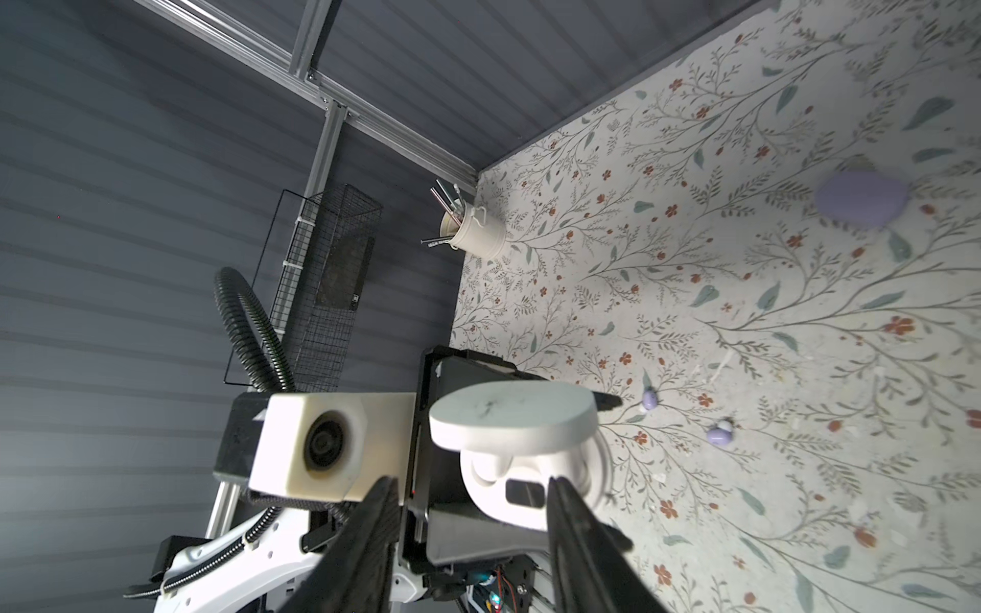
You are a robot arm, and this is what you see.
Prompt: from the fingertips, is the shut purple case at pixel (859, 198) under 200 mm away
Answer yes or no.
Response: no

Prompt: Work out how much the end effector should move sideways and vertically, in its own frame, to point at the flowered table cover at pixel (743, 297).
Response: right: 297 mm, down: 80 mm

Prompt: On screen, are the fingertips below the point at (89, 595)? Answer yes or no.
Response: no

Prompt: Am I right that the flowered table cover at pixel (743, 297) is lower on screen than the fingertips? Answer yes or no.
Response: no

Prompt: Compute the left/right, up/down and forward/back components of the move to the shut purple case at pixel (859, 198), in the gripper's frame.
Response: right: 347 mm, up: 26 mm, forward: 258 mm

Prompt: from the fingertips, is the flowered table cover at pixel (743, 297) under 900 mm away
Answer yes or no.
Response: yes

